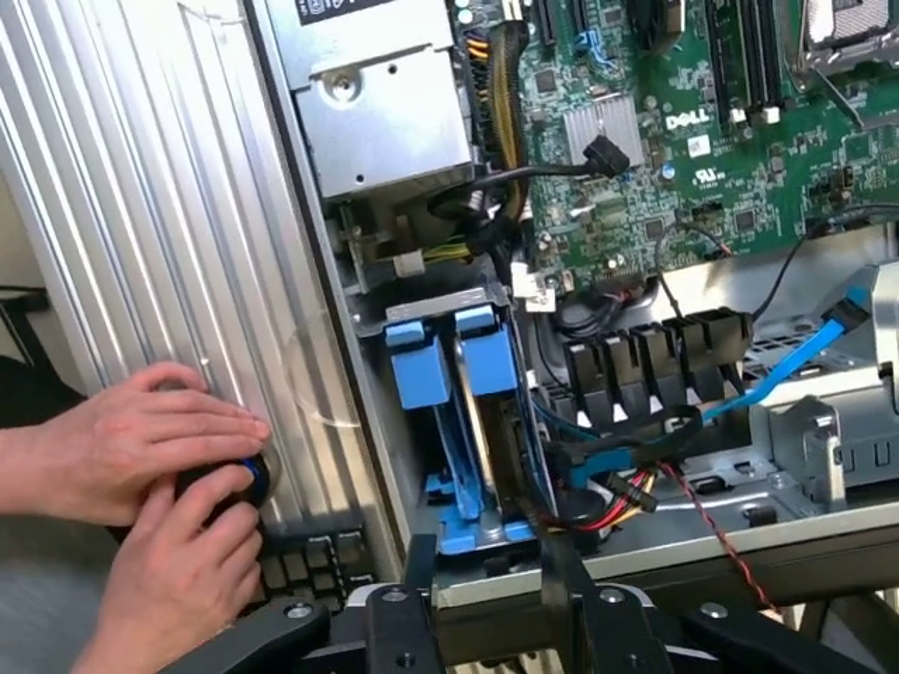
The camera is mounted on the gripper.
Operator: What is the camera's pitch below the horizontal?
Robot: 78 deg.
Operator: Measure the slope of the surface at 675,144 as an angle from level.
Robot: 2 deg.
